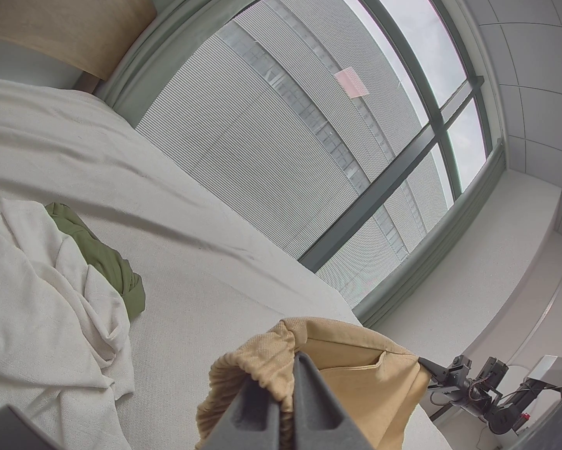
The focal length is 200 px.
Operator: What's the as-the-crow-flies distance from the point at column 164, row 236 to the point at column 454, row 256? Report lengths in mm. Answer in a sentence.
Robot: The 3D distance between the point at column 164, row 236 and the point at column 454, row 256 comes to 2348 millimeters.
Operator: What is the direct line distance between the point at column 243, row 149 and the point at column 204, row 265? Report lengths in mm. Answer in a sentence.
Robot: From the point at column 243, row 149 to the point at column 204, row 265 it is 848 millimeters.
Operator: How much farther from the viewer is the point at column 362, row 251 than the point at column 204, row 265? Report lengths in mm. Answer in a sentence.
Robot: The point at column 362, row 251 is more remote from the camera than the point at column 204, row 265 by 1120 millimeters.
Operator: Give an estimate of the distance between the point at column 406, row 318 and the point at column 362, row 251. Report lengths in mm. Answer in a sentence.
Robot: Measured point to point, the point at column 406, row 318 and the point at column 362, row 251 are 878 millimeters apart.
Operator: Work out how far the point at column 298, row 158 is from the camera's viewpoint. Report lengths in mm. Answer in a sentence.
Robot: Relative to the camera, the point at column 298, row 158 sits at a depth of 1192 millimeters.
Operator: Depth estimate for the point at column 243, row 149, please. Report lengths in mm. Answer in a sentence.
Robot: The camera depth at the point at column 243, row 149 is 1068 millimeters.
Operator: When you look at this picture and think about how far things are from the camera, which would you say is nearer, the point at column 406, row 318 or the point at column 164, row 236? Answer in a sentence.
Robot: Of the point at column 164, row 236 and the point at column 406, row 318, the one nearer the lens is the point at column 164, row 236.
